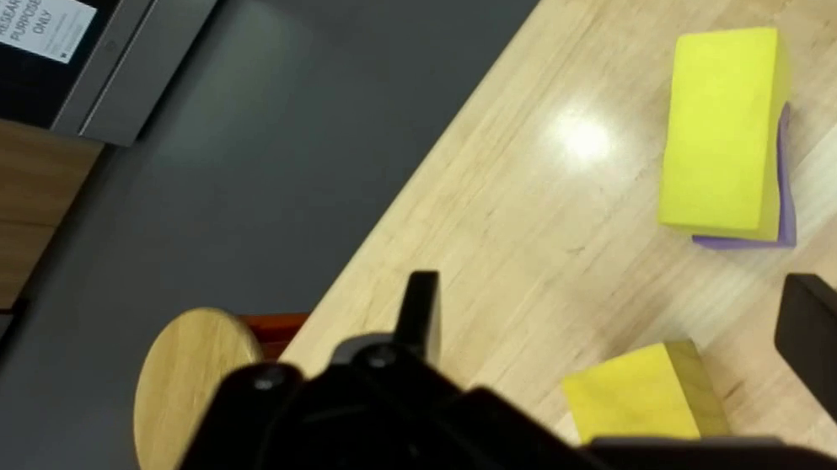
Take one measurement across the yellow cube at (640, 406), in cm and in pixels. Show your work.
True size ~ 6.7 cm
Edges: (577, 429), (711, 381)
Apparent size = sqrt((711 - 577)**2 + (429 - 381)**2) = 142 px
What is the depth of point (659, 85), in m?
0.330
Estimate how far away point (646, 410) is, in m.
0.258
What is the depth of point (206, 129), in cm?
236.6
